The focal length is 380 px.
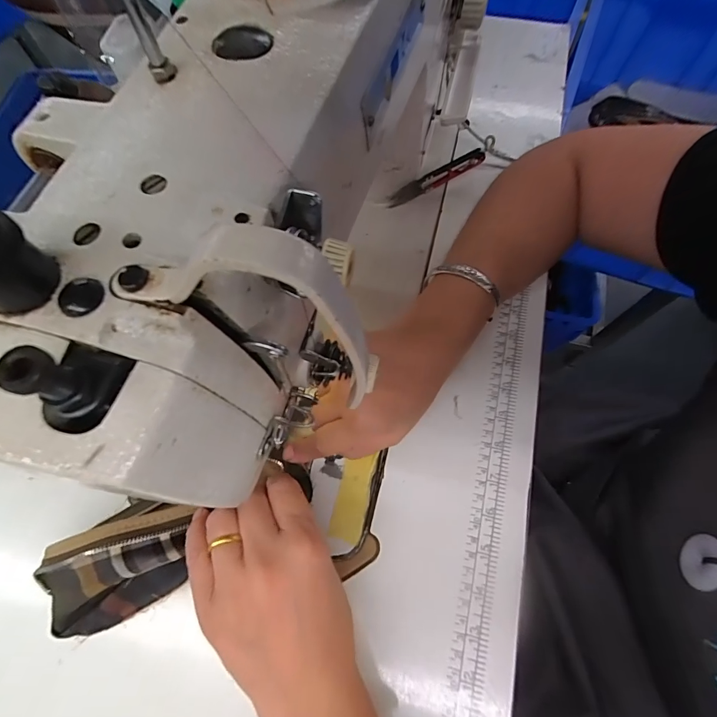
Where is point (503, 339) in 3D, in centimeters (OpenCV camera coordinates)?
(12.7, -1.7, 33.6)

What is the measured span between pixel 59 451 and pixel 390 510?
238 millimetres

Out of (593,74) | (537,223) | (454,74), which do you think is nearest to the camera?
(537,223)

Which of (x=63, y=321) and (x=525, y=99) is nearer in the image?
(x=63, y=321)

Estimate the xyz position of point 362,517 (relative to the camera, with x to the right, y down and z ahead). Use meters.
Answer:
(0.003, 0.117, 0.283)

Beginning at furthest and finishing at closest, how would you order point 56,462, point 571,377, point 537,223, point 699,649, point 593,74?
point 571,377
point 593,74
point 537,223
point 699,649
point 56,462

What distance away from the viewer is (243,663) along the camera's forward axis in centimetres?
19.5

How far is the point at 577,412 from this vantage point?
0.48 metres

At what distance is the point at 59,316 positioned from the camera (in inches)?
3.75

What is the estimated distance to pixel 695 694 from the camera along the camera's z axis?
0.22 meters

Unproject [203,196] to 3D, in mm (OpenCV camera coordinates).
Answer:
(-45, -47, 111)

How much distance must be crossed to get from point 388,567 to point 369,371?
16.6cm

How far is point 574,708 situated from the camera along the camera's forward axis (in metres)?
0.28

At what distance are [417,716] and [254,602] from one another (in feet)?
0.47

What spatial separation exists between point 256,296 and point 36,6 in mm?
825

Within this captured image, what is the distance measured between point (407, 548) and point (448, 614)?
4.8cm

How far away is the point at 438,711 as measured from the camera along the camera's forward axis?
0.785 ft

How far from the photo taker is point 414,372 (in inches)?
10.58

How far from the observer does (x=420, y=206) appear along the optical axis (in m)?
0.41

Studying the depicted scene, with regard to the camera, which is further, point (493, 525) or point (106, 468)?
point (493, 525)

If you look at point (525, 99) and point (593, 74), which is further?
point (593, 74)

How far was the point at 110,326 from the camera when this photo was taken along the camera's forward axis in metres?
0.10
